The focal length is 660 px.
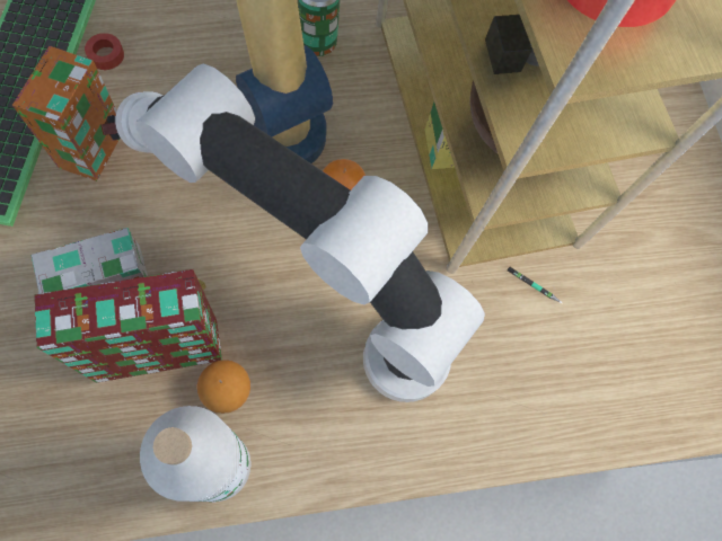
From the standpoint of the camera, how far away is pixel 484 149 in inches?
33.82

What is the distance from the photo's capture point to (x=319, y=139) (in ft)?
3.197

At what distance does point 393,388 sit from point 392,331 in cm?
17.9

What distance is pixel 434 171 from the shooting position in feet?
3.279

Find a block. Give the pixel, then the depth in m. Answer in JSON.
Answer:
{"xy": [508, 44], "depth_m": 0.698}

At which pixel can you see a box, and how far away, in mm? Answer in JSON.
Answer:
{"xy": [89, 262], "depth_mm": 843}

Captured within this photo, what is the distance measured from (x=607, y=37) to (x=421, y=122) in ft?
1.837

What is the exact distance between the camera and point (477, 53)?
73.9 centimetres

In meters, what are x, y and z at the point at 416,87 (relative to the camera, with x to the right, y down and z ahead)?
(0.089, -0.292, 1.048)

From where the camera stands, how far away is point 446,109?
0.875 metres

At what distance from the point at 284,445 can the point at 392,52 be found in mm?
638

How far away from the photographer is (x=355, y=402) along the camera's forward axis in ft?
2.898

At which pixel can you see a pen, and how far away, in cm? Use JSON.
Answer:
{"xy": [533, 284], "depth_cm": 95.4}

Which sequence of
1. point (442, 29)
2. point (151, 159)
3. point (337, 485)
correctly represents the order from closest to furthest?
point (337, 485) → point (442, 29) → point (151, 159)

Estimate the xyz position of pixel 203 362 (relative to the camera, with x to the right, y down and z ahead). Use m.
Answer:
(-0.211, 0.123, 0.873)

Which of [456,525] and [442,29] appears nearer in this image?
[442,29]

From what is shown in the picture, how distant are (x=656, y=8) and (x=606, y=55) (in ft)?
0.185

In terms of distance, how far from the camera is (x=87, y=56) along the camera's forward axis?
3.314ft

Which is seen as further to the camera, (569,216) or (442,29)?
(569,216)

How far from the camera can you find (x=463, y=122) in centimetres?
87.0
